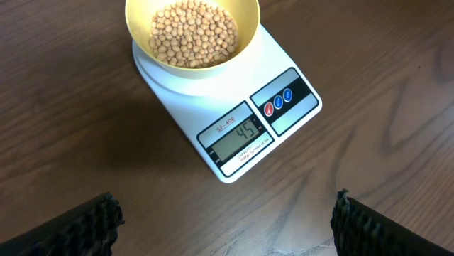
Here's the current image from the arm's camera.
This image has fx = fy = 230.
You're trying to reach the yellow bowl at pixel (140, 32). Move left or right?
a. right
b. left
b.
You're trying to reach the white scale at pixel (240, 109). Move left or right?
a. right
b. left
a.
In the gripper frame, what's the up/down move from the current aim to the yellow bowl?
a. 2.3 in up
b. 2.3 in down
a.
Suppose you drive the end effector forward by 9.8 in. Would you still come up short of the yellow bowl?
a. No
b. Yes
a.
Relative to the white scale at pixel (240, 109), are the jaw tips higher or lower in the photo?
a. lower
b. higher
a.
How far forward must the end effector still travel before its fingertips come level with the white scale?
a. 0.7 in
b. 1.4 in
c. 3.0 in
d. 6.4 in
d.
